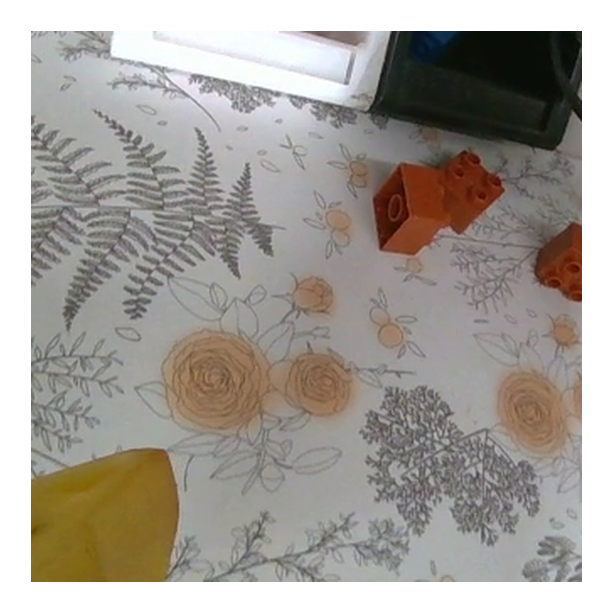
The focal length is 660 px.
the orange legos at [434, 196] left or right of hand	Right
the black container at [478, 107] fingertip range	28.3 centimetres
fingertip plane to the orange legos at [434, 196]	21.4 centimetres
